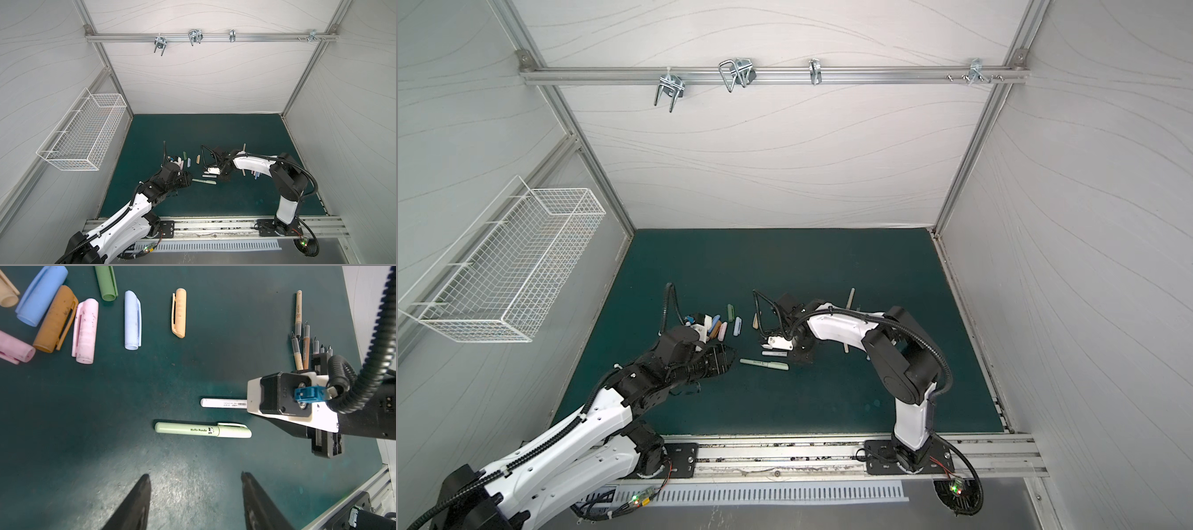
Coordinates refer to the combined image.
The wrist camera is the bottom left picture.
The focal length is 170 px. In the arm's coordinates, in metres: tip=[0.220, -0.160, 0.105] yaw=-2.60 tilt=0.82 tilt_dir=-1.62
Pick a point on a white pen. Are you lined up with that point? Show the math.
White pen: at (223, 403)
Going straight down, the gripper lands at: (143, 455)
Gap right in the image ≈ 0.098 m
Gap up in the image ≈ 0.054 m
Image right, in the arm's axes = (cos(yaw), sin(yaw)) = (cos(-2.60), sin(-2.60)) = (-0.857, -0.516)
Image up, in the arm's axes = (-sin(yaw), cos(yaw)) = (0.516, -0.857)
Move = gap right × image right + gap up × image up = 0.098 × (-0.857, -0.516) + 0.054 × (0.516, -0.857) = (-0.056, -0.097) m
Target = tip + move = (0.220, -0.160) + (-0.056, -0.097) = (0.164, -0.257) m
Length of the move = √((-0.056)² + (-0.097)²) = 0.112 m
Lined up (within 0.02 m)? 0.112 ≥ 0.02, so no
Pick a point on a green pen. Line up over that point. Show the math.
Green pen: at (202, 429)
Going straight down, the gripper lands at: (143, 455)
Gap right in the image ≈ 0.066 m
Gap up in the image ≈ 0.023 m
Image right, in the arm's axes = (cos(yaw), sin(yaw)) = (cos(-2.60), sin(-2.60)) = (-0.857, -0.516)
Image up, in the arm's axes = (-sin(yaw), cos(yaw)) = (0.516, -0.857)
Move = gap right × image right + gap up × image up = 0.066 × (-0.857, -0.516) + 0.023 × (0.516, -0.857) = (-0.045, -0.054) m
Target = tip + move = (0.220, -0.160) + (-0.045, -0.054) = (0.175, -0.214) m
Length of the move = √((-0.045)² + (-0.054)²) = 0.070 m
Already lined up (within 0.02 m)? 0.070 ≥ 0.02, so no
